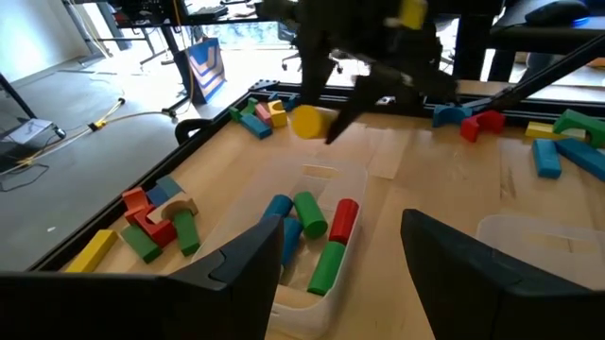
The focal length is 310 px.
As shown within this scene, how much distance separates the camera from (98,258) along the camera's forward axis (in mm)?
415

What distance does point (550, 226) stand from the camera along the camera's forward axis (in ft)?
1.181

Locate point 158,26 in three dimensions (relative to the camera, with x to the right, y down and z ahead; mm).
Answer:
(-1063, -1057, 2193)

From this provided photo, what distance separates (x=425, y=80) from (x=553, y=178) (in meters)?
0.336

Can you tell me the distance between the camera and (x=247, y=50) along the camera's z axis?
11.926 feet

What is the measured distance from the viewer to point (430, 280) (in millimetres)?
84

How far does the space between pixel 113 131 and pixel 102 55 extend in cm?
267.4

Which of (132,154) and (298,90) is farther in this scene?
(132,154)

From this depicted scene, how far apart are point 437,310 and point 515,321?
0.093 ft

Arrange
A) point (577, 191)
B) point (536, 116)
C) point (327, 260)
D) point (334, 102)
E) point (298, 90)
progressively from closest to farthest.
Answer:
1. point (327, 260)
2. point (577, 191)
3. point (536, 116)
4. point (334, 102)
5. point (298, 90)

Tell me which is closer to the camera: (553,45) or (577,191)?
(577,191)

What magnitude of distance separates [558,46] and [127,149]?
2.718 meters

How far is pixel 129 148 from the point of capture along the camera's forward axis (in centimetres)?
249.4

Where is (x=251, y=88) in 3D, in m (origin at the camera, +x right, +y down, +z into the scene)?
(-0.132, -0.209, 0.756)

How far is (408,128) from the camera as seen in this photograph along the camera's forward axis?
0.565 m

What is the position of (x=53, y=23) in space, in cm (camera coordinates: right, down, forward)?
(-338.7, -201.6, 407.1)

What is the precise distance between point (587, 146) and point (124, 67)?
479.0 cm

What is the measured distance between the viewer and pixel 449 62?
847 mm

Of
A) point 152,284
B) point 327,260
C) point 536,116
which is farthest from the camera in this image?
point 536,116

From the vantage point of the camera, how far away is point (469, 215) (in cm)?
39.1

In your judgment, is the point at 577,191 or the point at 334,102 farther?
the point at 334,102

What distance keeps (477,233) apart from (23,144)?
11.241ft

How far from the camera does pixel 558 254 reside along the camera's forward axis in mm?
333
